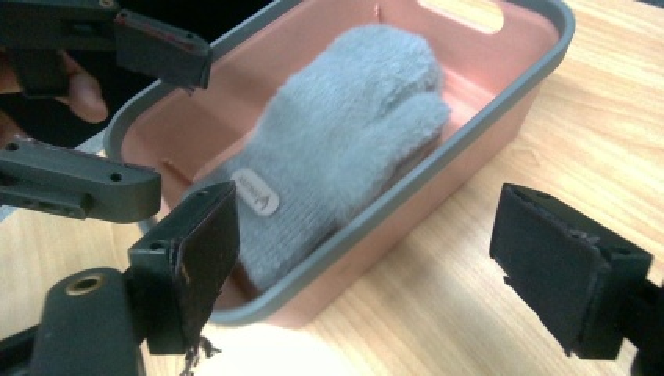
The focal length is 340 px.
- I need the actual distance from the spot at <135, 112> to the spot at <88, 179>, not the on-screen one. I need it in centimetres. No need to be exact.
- roughly 17 cm
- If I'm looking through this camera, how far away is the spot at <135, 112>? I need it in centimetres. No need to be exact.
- roughly 25 cm
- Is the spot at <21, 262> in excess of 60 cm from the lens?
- no
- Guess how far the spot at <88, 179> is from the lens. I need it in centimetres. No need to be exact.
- roughly 10 cm
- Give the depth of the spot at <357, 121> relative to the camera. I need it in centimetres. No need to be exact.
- roughly 22 cm
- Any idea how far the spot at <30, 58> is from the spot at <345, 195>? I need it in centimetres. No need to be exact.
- roughly 16 cm
